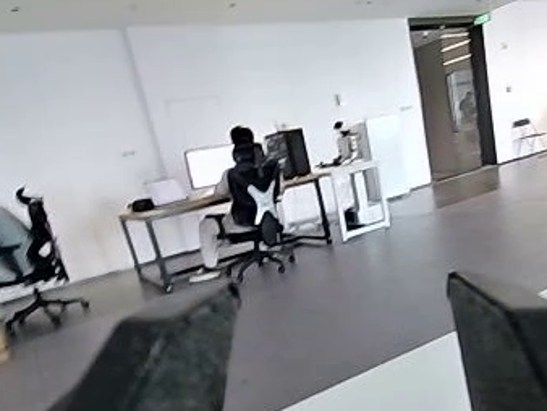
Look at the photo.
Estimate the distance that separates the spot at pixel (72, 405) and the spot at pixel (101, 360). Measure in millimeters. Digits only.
7
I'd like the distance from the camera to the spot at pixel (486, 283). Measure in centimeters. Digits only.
8.0
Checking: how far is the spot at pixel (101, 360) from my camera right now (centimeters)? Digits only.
6.6
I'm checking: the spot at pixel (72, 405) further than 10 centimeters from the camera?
no
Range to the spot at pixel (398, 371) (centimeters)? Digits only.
49.6
